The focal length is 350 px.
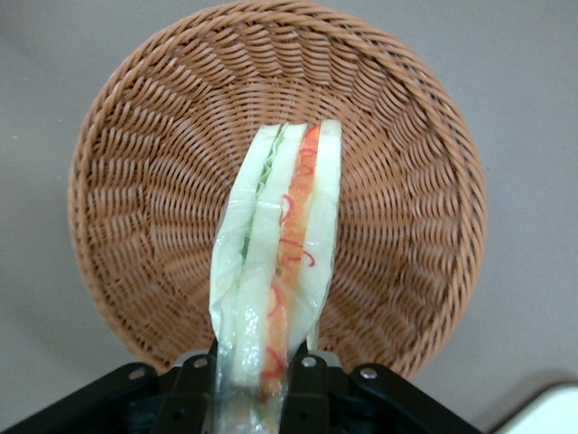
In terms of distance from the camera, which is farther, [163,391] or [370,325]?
[370,325]

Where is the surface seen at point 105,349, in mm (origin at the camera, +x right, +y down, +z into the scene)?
(-183, 125, 341)

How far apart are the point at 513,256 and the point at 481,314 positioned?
0.175 feet

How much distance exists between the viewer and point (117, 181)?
0.274 metres

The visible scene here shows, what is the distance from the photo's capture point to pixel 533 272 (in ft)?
0.903

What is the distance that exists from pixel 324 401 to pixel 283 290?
48 mm

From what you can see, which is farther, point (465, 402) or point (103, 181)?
point (465, 402)

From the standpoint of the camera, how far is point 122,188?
279mm

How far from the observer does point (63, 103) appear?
30.3cm

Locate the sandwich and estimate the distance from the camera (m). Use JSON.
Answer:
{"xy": [275, 262], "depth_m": 0.140}

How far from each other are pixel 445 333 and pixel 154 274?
9.18 inches

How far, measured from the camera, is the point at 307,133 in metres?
0.202

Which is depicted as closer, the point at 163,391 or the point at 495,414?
the point at 163,391

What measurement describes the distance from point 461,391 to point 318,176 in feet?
0.814

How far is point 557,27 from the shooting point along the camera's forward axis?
24.5 cm

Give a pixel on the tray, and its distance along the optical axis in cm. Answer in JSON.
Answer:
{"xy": [542, 418], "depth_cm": 29.1}

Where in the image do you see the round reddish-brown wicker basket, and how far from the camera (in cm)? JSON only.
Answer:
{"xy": [135, 181], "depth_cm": 28.6}

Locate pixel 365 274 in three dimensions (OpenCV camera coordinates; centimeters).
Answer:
(5.9, 4.2, 27.9)

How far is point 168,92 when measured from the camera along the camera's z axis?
10.09 inches

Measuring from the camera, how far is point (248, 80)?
0.870 feet
